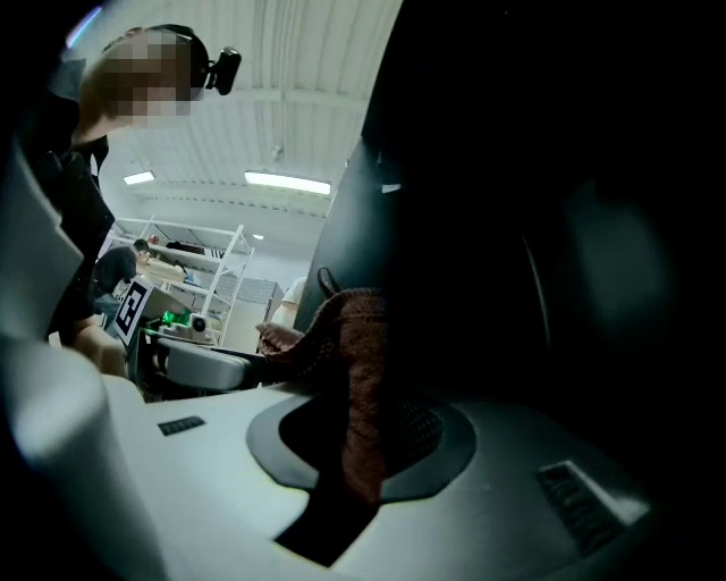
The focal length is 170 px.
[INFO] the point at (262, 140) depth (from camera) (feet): 5
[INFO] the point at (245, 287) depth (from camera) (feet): 10
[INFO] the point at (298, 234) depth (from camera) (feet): 9
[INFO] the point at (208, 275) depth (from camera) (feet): 7
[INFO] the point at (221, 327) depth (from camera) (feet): 6
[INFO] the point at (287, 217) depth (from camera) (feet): 9
